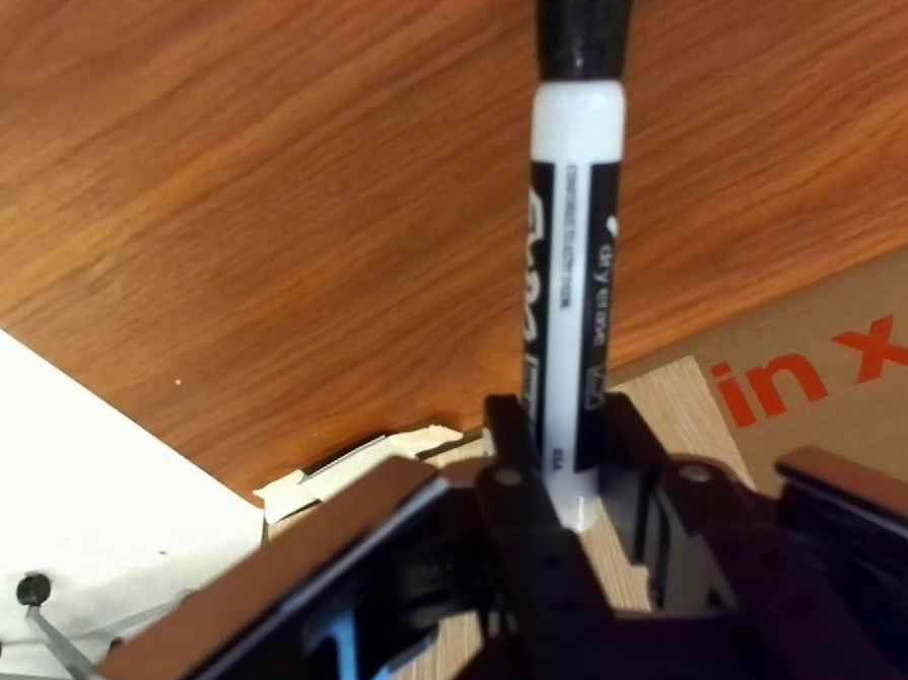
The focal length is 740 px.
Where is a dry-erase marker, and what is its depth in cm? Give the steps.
Location: (580, 103)
Opposite edges: (527, 257), (613, 262)
Size in the image = sqrt((613 - 527)**2 + (262 - 257)**2) = 86 px
Real size ~ 1.6 cm
Distance from the camera = focal length * real size / size in the image = 740 * 1.6 / 86 = 13.8 cm
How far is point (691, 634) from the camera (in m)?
0.09
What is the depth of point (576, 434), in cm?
15.0
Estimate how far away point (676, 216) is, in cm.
25.0
